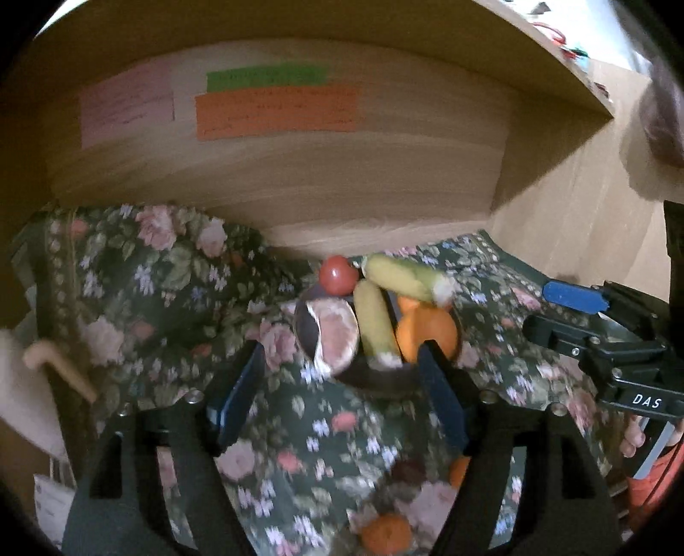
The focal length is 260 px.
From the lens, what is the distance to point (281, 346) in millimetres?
273

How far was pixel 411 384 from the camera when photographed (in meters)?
0.229

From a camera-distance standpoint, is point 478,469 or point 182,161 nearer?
point 478,469

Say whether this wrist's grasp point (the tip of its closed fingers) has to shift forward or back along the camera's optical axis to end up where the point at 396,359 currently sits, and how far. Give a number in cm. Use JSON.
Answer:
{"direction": "forward", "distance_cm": 10.1}

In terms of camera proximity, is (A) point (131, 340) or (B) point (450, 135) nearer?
(A) point (131, 340)

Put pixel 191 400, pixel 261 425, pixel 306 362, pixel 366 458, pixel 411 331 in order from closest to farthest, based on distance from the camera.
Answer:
pixel 191 400
pixel 366 458
pixel 261 425
pixel 411 331
pixel 306 362

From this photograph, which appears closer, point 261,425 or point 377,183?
point 261,425

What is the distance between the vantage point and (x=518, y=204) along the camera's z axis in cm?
40.4

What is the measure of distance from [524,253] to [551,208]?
0.351ft

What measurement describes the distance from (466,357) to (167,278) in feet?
1.097

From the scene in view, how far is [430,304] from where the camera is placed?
24.2 cm

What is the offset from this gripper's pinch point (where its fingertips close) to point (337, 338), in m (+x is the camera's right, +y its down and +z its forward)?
(-0.005, 0.026, 0.121)

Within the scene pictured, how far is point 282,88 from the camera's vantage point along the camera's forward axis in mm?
254

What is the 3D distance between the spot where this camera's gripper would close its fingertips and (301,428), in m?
0.128

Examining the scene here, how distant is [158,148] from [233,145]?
101 millimetres

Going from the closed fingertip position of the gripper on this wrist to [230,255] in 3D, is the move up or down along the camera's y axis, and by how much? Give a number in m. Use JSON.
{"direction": "up", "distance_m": 0.058}

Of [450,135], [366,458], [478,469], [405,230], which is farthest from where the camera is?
[405,230]

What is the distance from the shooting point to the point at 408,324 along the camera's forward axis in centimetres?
24.4

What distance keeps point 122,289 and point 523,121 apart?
0.637 m

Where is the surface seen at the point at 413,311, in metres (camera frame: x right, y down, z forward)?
(0.069, 0.035, 0.249)

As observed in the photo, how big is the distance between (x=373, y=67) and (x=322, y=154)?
5.65 inches

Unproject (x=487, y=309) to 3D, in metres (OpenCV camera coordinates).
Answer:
(0.211, 0.048, 0.339)

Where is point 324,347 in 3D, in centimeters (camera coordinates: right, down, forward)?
(-1.7, 6.7, 24.0)

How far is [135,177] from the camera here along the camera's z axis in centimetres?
24.7

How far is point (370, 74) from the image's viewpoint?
27.0cm

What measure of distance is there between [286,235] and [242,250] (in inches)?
3.36

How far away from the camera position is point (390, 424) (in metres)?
0.207
